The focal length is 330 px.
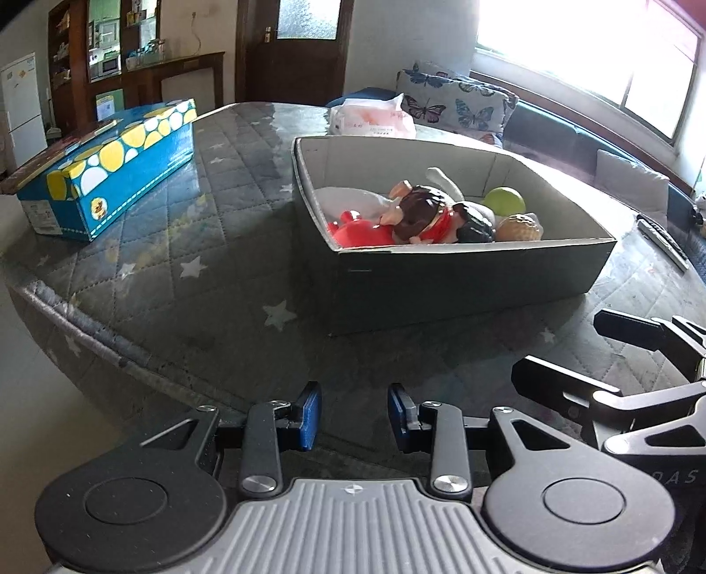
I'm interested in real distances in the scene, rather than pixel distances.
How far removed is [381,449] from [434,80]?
180.5 cm

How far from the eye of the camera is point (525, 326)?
0.800 ft

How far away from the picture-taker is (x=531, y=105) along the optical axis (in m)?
1.53

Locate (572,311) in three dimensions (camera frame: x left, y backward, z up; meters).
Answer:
(-0.208, -0.266, -0.002)

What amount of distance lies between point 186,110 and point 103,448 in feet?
1.34

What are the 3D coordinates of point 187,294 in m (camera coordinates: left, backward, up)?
(0.127, -0.227, 0.012)

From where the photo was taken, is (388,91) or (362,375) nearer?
(362,375)

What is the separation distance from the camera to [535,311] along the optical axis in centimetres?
25.8

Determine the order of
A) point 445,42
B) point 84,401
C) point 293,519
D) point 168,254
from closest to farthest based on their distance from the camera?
point 293,519 → point 84,401 → point 168,254 → point 445,42

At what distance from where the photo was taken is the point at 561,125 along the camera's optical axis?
4.714 ft

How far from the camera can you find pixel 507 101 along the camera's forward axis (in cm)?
134.4

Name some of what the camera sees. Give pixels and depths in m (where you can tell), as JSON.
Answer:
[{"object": "dark cardboard box", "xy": [463, 282], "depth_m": 0.202}, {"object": "tan ball", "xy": [520, 228], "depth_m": 0.251}, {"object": "remote", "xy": [661, 239]}, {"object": "green ball", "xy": [504, 201], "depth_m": 0.294}, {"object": "red band", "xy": [442, 227]}, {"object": "pink tissue pack", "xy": [374, 119], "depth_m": 0.440}]

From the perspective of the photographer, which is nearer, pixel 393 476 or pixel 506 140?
pixel 393 476

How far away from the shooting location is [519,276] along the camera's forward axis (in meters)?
0.22

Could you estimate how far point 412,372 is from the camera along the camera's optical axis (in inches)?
8.01

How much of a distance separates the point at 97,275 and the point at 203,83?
255.1 cm

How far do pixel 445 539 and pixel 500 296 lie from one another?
0.21 meters

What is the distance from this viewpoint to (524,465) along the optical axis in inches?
2.45
